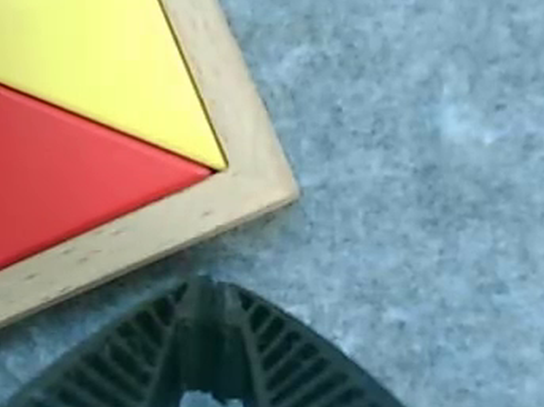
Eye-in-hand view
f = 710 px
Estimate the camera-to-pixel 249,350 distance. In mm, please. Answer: 106
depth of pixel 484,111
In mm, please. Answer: 133
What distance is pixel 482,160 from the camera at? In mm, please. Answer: 133
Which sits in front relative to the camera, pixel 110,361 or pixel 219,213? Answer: pixel 110,361
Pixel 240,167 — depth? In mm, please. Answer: 132
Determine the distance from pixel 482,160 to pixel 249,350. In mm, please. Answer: 58
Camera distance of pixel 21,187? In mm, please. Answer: 136
